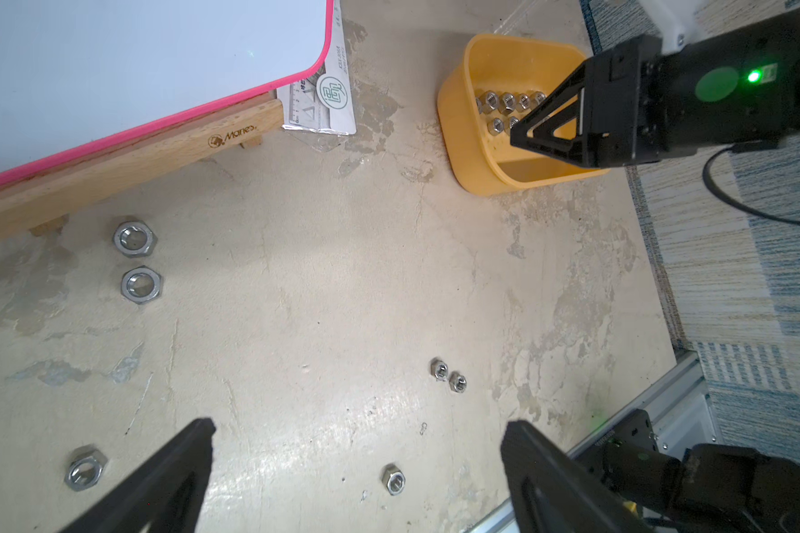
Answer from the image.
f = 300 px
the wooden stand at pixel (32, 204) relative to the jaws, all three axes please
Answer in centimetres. left: 18 cm, up: 4 cm, forward: 10 cm
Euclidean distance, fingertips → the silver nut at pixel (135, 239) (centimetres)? around 23 cm
